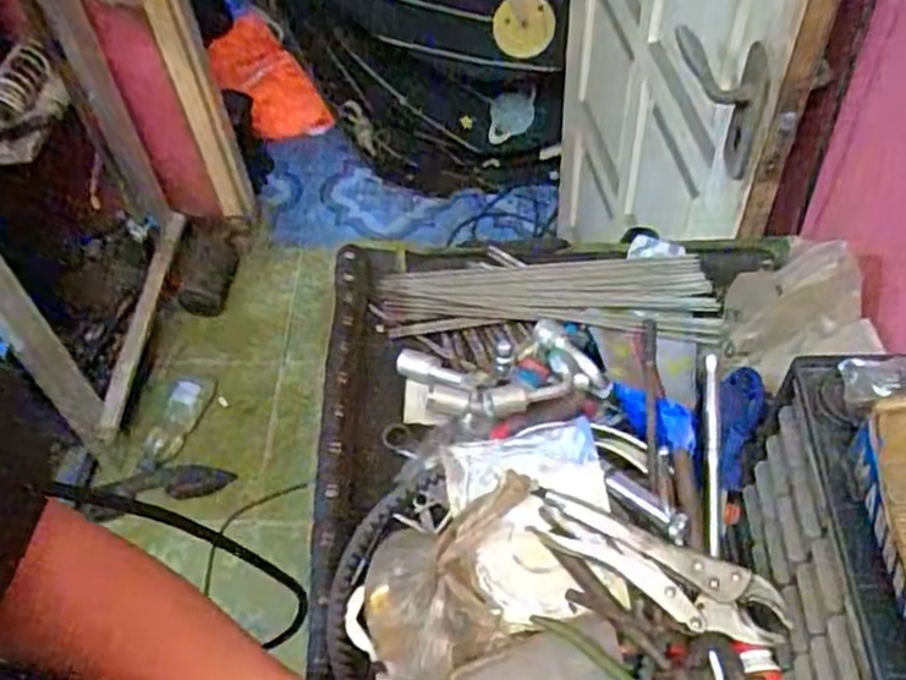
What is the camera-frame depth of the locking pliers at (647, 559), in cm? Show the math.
Edge pixels: (533, 526), (789, 630)
True size across the line of sight ≈ 21.4 cm
Size in pixels = √((789 - 533)² + (630 - 526)²) = 276 px
Focal length ≈ 810 px
Depth = focal length × true size / size in pixels = 810 × 21.4 / 276 = 62.8 cm
